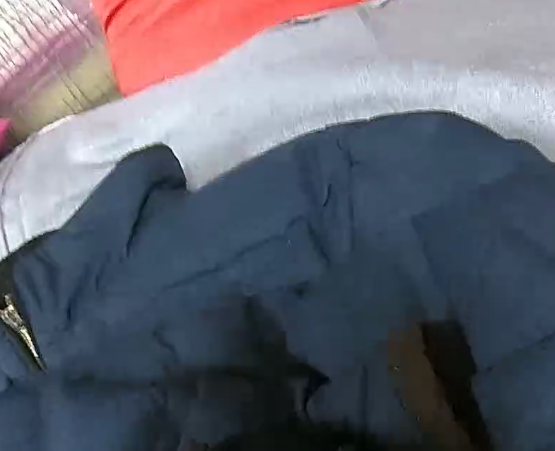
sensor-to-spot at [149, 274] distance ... 19 cm.
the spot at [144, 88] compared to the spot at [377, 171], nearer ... The spot at [377, 171].
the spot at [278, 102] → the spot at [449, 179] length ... 19 cm.
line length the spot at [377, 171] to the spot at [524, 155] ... 6 cm.
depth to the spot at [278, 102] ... 31 cm.
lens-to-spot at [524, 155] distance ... 14 cm.
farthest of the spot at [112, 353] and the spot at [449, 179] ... The spot at [112, 353].
